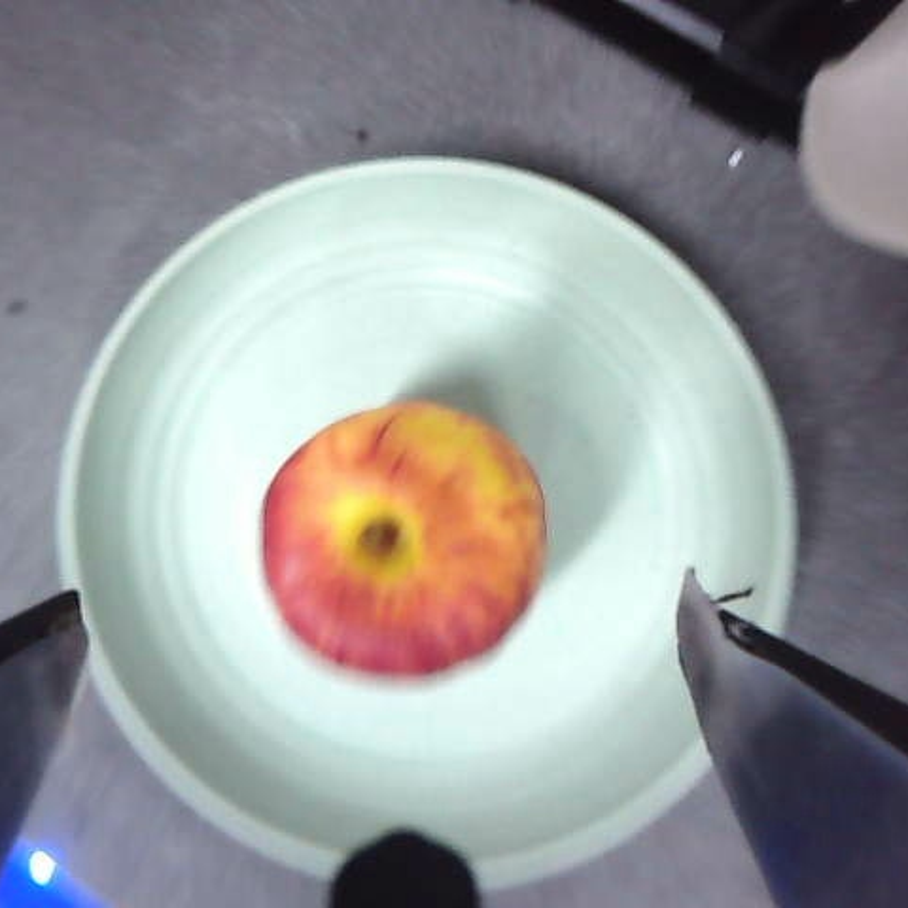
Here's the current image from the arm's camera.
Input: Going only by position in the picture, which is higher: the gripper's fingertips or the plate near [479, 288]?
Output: The plate near [479, 288].
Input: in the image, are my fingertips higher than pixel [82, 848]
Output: Yes.
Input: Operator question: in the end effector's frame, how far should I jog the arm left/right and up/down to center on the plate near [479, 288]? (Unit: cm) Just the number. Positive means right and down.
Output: (3, -3)
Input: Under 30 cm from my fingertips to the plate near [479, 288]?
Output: Yes.
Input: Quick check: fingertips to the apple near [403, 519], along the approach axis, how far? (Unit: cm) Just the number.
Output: 5
